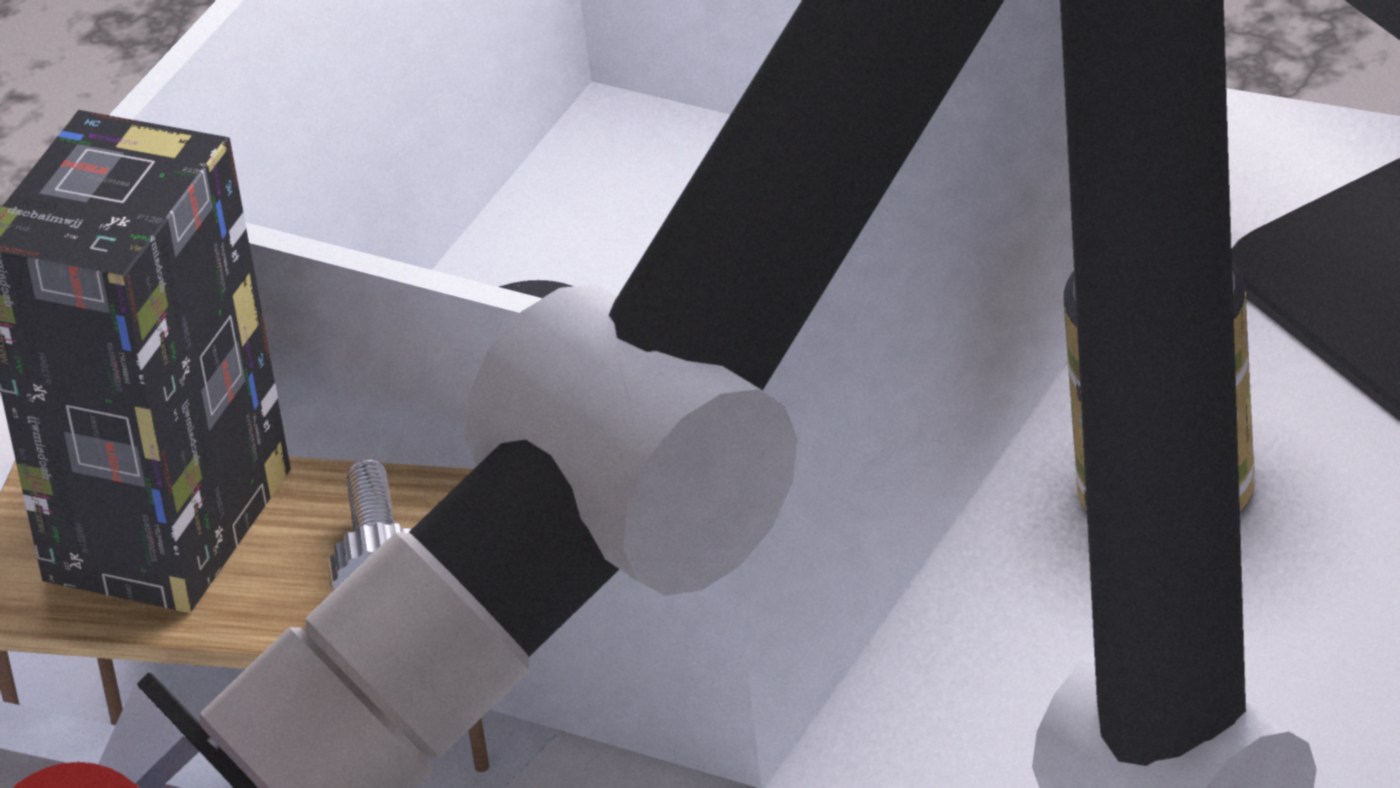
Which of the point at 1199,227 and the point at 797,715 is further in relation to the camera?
the point at 797,715

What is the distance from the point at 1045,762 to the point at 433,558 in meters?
0.426

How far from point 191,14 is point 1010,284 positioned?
5.474 ft

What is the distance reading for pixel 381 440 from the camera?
232.1cm

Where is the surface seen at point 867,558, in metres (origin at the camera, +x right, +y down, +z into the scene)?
(0.068, 0.067, 2.382)

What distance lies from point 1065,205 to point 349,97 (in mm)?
309

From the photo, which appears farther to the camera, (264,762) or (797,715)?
(797,715)

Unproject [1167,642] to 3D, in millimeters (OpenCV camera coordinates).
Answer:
(166, 88, 2092)

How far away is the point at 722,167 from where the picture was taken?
71.79 inches

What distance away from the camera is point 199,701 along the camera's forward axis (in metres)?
2.413

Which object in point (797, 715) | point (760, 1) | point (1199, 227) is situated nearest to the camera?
point (1199, 227)

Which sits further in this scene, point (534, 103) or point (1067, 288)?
point (534, 103)

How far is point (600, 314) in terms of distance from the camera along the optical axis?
1.827 metres

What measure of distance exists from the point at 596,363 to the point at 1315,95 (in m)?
2.087

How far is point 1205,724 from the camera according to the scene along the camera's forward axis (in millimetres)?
2120

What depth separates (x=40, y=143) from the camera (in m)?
3.936

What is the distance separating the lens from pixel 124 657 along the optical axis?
222.0 cm

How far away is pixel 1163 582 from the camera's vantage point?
207.5 centimetres

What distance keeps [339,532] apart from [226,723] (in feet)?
1.467

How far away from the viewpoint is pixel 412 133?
8.431 feet

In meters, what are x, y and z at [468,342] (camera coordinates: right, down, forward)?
(-0.089, -0.020, 2.260)

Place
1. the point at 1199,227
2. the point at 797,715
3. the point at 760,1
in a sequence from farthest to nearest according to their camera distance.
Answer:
the point at 760,1
the point at 797,715
the point at 1199,227

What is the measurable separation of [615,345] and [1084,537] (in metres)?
0.657
